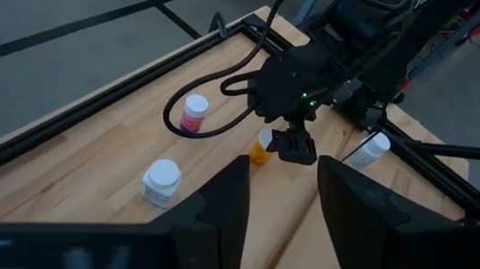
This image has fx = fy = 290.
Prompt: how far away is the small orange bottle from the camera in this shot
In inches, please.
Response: Around 21.6 inches

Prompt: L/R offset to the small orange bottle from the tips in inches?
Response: 0.5 inches left

